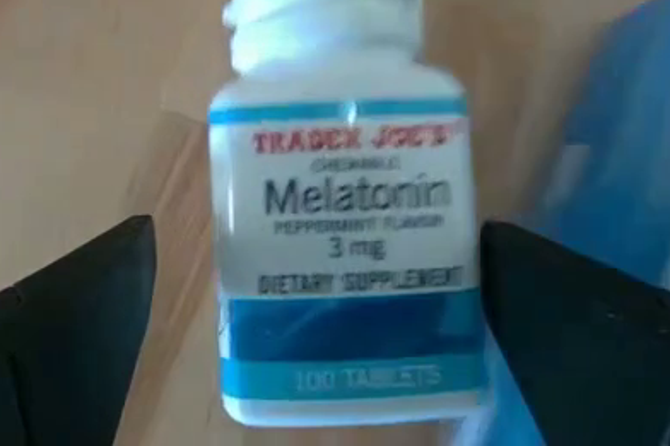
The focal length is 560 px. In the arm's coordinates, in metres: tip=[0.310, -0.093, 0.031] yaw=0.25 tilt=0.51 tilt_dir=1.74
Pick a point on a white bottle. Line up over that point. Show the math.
White bottle: pixel (351, 308)
Going straight down, the gripper lands at: (317, 240)
Gap right in the image ≈ 0.003 m
Gap up in the image ≈ -0.011 m
Image right, in the arm's axes = (cos(yaw), sin(yaw)) = (cos(0.25), sin(0.25)) = (0.969, 0.247)
Image up, in the arm's axes = (-sin(yaw), cos(yaw)) = (-0.247, 0.969)
Move = gap right × image right + gap up × image up = 0.003 × (0.969, 0.247) + (-0.011) × (-0.247, 0.969) = (0.006, -0.010) m
Target = tip + move = (0.310, -0.093) + (0.006, -0.010) = (0.316, -0.103) m
Distance to move = √(0.006² + (-0.010)²) = 0.012 m
Lined up already (within 0.02 m)? 0.012 < 0.02, so yes
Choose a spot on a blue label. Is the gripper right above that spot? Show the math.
Blue label: pixel (450, 371)
Going straight down, the gripper lands at: (317, 240)
Gap right in the image ≈ 0.020 m
Gap up in the image ≈ -0.023 m
Image right, in the arm's axes = (cos(yaw), sin(yaw)) = (cos(0.25), sin(0.25)) = (0.969, 0.247)
Image up, in the arm's axes = (-sin(yaw), cos(yaw)) = (-0.247, 0.969)
Move = gap right × image right + gap up × image up = 0.020 × (0.969, 0.247) + (-0.023) × (-0.247, 0.969) = (0.025, -0.017) m
Target = tip + move = (0.310, -0.093) + (0.025, -0.017) = (0.335, -0.110) m
Distance to move = √(0.025² + (-0.017)²) = 0.030 m
Lined up (within 0.02 m)? 0.030 ≥ 0.02, so no
